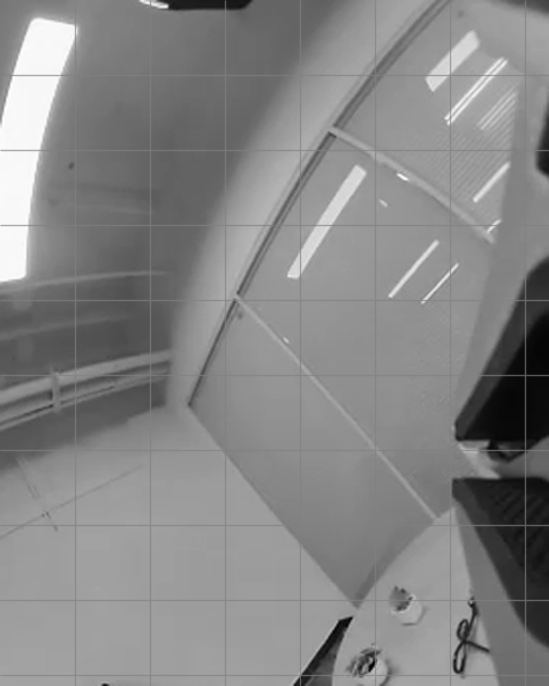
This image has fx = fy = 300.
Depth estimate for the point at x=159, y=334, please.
approximately 9.1 ft
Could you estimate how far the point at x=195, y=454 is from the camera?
approximately 8.1 ft
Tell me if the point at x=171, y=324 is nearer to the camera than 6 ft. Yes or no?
no
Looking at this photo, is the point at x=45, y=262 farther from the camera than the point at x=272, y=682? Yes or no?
yes
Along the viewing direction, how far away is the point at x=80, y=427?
approximately 7.5 ft
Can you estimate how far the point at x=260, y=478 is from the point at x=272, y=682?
approximately 5.0 ft
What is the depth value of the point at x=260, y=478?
approximately 7.1 ft
